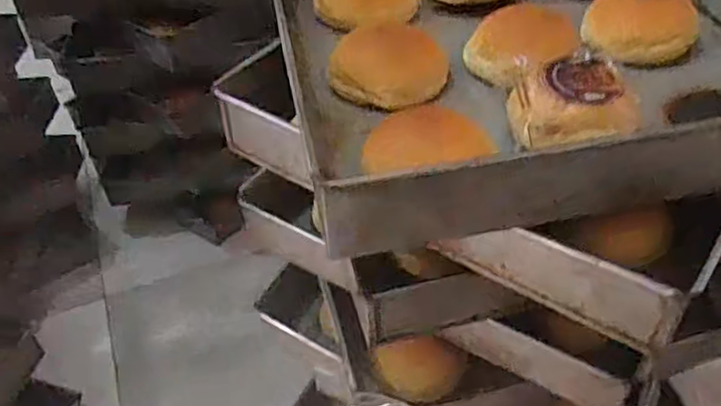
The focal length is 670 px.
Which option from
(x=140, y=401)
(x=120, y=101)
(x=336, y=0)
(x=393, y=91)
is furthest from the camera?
(x=120, y=101)

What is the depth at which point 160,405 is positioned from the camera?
44.04 inches

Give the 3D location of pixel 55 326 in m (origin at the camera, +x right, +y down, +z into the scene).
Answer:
(-0.536, 0.219, 1.209)

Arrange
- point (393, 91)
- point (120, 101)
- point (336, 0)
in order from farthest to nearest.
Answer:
point (120, 101), point (336, 0), point (393, 91)

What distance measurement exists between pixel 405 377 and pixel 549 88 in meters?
0.314

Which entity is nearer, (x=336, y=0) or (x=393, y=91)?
(x=393, y=91)

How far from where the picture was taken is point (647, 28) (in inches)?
21.80

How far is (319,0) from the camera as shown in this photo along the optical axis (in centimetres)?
62.5

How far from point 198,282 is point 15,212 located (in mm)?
331

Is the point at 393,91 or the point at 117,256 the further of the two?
the point at 117,256

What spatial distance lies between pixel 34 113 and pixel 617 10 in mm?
1070

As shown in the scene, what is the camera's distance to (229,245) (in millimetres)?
1323

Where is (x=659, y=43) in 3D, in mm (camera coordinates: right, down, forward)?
(249, -132, 545)

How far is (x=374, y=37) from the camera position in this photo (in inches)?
20.91

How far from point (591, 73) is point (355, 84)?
177mm

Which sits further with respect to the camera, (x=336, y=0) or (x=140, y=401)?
(x=140, y=401)

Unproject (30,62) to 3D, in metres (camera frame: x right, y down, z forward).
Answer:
(-0.603, -0.258, 1.260)

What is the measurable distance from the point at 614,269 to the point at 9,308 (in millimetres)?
1032

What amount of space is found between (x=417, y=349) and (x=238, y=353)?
0.629 m

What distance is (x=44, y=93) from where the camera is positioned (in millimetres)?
1297

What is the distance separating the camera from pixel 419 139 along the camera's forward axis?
1.421 feet

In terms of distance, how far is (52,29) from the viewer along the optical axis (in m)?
1.183

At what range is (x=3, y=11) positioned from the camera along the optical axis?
118.8 centimetres
